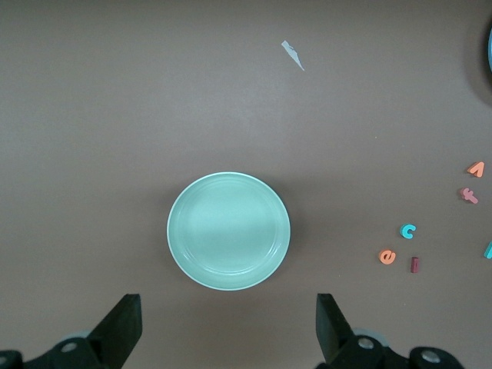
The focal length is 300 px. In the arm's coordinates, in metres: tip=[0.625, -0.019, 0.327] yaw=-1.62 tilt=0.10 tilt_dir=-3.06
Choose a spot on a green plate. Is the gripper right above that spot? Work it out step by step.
Green plate: pixel (227, 231)
Spot straight below the gripper: (239, 189)
Offset right in the picture ≈ -0.022 m
Offset up in the picture ≈ -0.071 m
Picture right, in the arm's axes = (cos(yaw), sin(yaw)) = (cos(-1.62), sin(-1.62)) = (-0.049, -0.999)
Picture up, in the arm's axes = (-sin(yaw), cos(yaw)) = (0.999, -0.049)
Move = offset right · picture right + offset up · picture up = -0.022 · (-0.049, -0.999) + (-0.071) · (0.999, -0.049) = (-0.070, 0.025) m
New position = tip + move = (0.625, -0.019) + (-0.070, 0.025) = (0.555, 0.006) m
Length of the move = √((-0.070)² + 0.025²) = 0.074 m
Lined up (within 0.02 m)? 0.074 ≥ 0.02, so no
